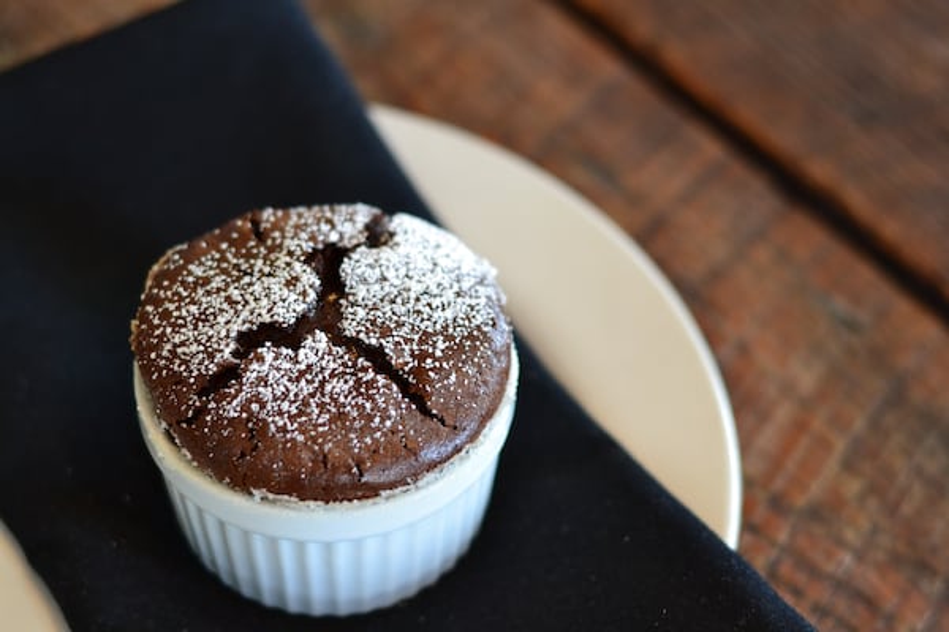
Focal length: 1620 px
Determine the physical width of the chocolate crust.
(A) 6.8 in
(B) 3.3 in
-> (B)
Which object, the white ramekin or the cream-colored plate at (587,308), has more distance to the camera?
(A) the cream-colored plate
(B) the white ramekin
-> (A)
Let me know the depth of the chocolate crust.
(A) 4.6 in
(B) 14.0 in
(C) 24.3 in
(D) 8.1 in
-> (B)
